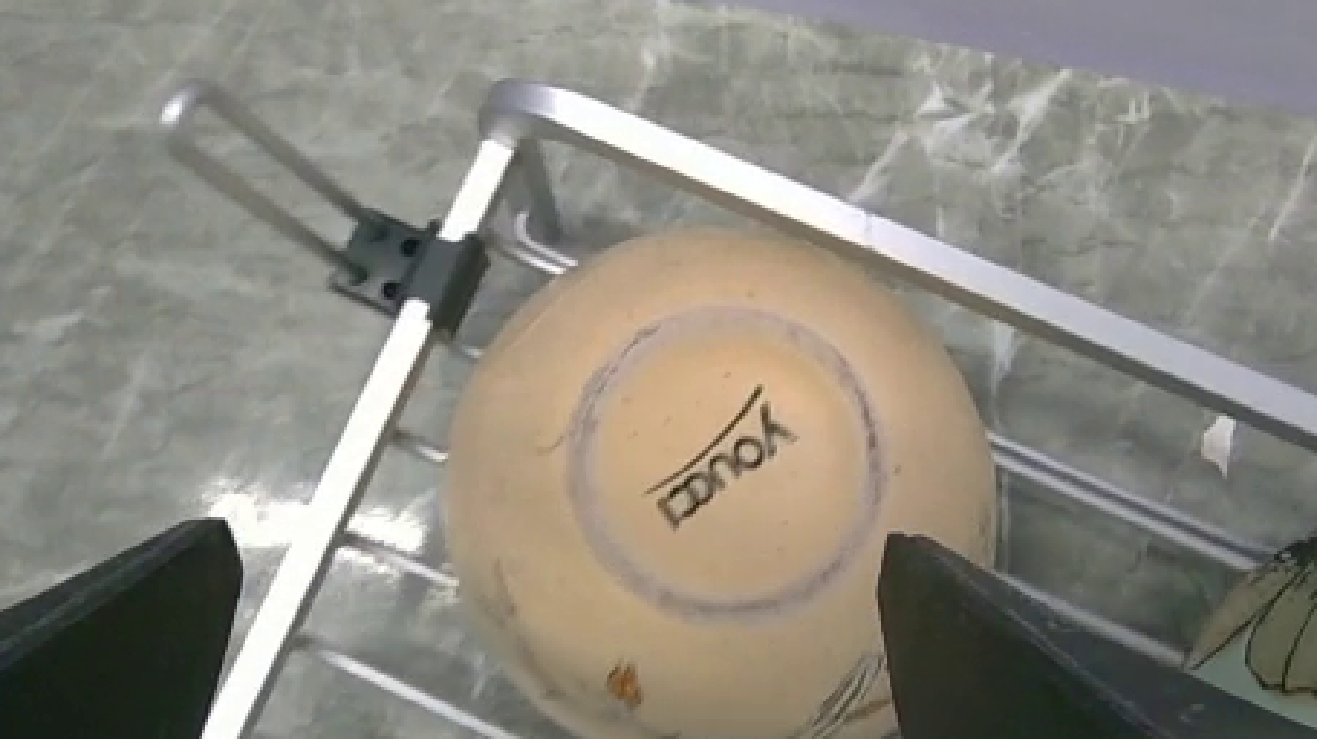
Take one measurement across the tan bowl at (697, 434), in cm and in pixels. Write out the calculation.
Real span ≈ 9.3 cm
Opposite edges: (577, 731), (846, 266)
Apparent span = √((846 - 577)² + (731 - 266)²) = 537 px
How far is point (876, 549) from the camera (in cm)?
17.2
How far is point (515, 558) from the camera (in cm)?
18.6
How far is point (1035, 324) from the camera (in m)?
0.192
